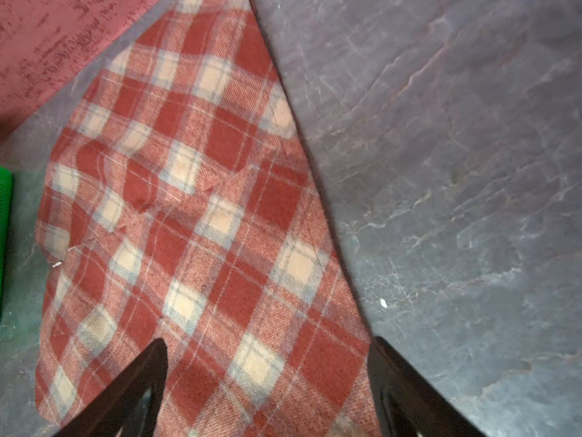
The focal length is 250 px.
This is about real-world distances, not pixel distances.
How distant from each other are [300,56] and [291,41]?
2.1 centimetres

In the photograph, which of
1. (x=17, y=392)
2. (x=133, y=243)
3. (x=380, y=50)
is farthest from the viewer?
(x=17, y=392)

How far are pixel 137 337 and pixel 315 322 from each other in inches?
8.24

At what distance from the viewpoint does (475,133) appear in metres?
0.188

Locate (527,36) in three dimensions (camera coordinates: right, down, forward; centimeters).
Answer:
(16.0, -11.6, 18.4)

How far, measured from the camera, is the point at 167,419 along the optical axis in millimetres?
229

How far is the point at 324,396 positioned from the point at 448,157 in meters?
0.190

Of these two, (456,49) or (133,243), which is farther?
(133,243)

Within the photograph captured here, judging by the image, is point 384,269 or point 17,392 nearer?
point 384,269

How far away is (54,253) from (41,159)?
0.212 m

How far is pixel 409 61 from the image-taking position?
20.9 cm

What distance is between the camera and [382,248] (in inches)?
7.85

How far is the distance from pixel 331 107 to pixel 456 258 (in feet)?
0.490

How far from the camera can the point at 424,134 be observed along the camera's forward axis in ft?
0.651

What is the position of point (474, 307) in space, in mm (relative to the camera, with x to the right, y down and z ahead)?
(118, 54, 176)

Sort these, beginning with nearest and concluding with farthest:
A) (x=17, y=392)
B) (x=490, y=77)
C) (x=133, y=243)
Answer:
(x=490, y=77), (x=133, y=243), (x=17, y=392)

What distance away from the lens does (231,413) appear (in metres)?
0.210

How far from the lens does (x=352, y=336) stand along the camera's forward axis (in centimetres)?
19.2

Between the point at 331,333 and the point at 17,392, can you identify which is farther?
the point at 17,392

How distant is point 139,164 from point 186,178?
0.067m

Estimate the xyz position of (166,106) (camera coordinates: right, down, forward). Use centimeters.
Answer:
(-15.6, -13.1, 28.8)

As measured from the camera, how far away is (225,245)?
247 millimetres

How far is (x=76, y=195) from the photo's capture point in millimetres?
311
